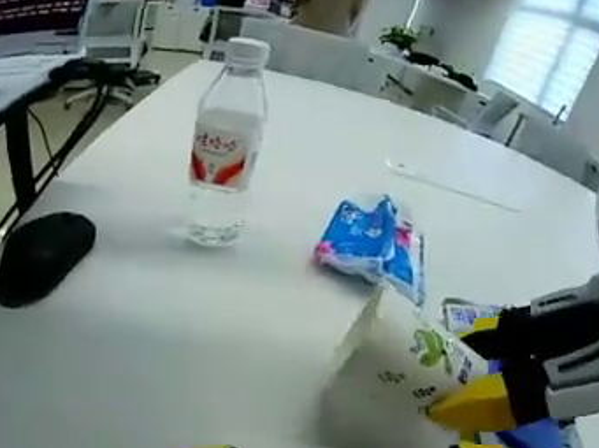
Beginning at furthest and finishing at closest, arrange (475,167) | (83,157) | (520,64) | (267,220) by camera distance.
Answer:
1. (520,64)
2. (475,167)
3. (83,157)
4. (267,220)

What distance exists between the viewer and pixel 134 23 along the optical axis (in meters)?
2.32

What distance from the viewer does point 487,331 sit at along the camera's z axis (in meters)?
0.21

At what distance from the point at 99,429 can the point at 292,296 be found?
0.589 ft

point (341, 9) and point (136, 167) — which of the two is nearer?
point (136, 167)

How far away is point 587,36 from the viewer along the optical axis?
237.3cm

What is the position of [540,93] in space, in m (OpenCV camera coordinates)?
(2.316, -1.420, 2.992)

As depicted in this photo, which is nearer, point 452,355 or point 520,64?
point 452,355

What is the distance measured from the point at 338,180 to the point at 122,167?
0.923 feet

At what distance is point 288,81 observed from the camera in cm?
97.7

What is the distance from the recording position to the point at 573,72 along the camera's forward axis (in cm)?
256.1

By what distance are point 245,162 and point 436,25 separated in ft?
20.00

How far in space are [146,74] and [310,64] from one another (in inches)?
99.23

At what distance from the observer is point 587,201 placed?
103.6 centimetres

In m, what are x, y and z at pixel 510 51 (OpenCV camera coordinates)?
(2.316, -2.121, 3.477)

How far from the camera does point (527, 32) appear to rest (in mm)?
3191

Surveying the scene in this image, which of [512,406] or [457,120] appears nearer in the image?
[512,406]

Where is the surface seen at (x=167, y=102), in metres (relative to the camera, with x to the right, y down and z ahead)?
(-0.245, -0.229, 0.632)

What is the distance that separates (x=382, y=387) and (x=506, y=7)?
5.06m

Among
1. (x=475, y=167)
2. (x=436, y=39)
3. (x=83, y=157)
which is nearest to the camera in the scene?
(x=83, y=157)

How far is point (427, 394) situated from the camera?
0.574 ft

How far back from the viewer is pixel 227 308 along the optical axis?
10.53 inches

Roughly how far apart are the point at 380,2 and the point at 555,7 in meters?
2.87
